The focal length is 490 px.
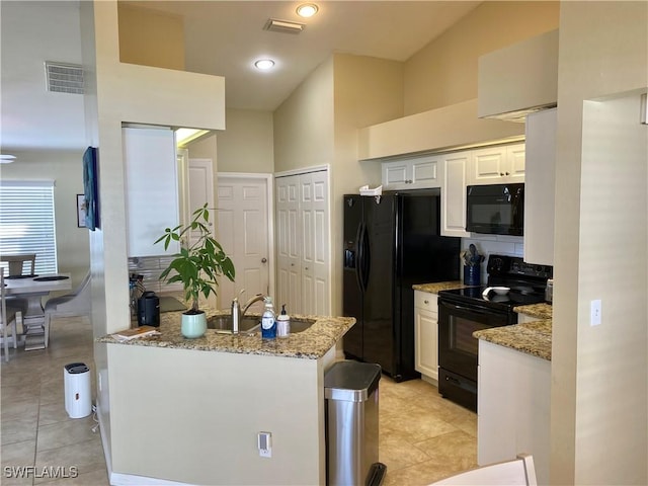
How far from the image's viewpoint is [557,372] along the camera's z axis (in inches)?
81.4

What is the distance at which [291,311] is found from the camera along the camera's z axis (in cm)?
577

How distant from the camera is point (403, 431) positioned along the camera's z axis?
3381 mm

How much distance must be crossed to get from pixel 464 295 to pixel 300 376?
1.80 meters

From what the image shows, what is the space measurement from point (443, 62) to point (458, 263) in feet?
5.99

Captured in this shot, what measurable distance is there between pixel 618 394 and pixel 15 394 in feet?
14.8

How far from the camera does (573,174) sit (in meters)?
1.95

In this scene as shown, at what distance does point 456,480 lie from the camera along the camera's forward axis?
3.92ft

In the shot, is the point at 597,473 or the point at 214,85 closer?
the point at 597,473

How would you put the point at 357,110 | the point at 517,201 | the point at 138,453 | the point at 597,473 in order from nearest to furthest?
the point at 597,473, the point at 138,453, the point at 517,201, the point at 357,110

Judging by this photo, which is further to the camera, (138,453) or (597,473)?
(138,453)

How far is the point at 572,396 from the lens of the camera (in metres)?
2.01

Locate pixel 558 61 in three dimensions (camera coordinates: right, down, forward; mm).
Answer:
(993, -770, 2068)

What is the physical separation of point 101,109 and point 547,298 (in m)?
3.00

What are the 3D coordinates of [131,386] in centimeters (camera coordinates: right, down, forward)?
(-103, 77, 261)

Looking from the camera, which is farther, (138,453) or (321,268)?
(321,268)

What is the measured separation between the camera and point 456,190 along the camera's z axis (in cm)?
394

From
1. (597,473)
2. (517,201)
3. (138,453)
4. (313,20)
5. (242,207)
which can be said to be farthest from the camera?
(242,207)

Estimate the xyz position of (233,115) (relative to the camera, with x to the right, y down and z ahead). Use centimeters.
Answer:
(-109, -153, 586)

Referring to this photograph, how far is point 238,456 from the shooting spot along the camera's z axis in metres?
2.48

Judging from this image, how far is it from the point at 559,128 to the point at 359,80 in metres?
3.00

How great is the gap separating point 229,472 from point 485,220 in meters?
2.37

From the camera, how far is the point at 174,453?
8.48 ft
